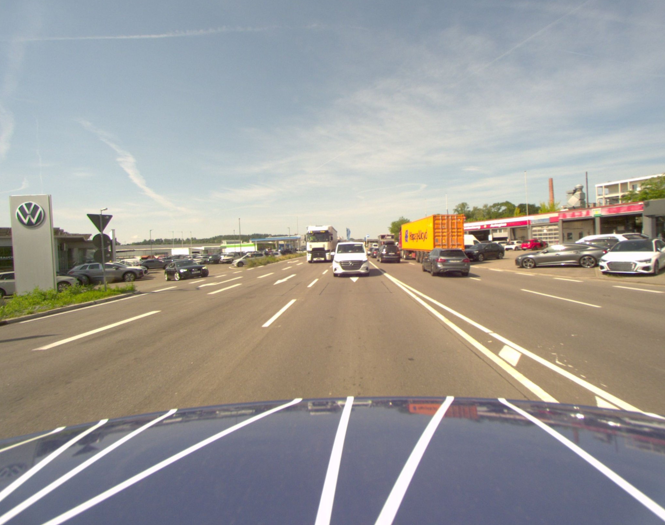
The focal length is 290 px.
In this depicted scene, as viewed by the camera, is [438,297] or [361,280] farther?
[361,280]

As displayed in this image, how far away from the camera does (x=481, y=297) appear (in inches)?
368

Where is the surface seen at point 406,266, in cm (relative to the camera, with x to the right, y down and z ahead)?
(609, 28, 2370)

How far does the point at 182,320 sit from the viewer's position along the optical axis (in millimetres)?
7835

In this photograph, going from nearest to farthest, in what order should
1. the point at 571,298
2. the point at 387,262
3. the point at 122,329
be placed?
the point at 122,329 < the point at 571,298 < the point at 387,262

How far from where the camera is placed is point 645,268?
1131 centimetres

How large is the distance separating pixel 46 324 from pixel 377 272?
14.3m

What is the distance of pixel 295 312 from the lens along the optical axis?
790 centimetres

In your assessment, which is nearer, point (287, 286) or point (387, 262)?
point (287, 286)

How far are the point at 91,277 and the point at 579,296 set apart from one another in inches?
1140

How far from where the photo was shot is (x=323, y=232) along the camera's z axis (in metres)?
30.3

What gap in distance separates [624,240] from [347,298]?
772 inches

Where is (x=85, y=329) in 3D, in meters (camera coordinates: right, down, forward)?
(-5.88, 1.59, 7.56)

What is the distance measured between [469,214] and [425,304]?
15581 mm

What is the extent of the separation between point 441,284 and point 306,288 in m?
5.97

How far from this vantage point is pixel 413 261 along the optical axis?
100ft

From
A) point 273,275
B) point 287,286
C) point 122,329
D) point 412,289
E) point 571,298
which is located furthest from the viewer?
point 273,275

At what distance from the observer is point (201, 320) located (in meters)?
7.69

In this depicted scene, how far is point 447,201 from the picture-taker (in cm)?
6118

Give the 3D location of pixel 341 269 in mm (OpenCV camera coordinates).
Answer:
(498, 320, 15008)

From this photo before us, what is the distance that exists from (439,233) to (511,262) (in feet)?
23.6

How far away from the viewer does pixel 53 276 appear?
11630 millimetres

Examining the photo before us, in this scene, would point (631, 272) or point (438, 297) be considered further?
point (631, 272)
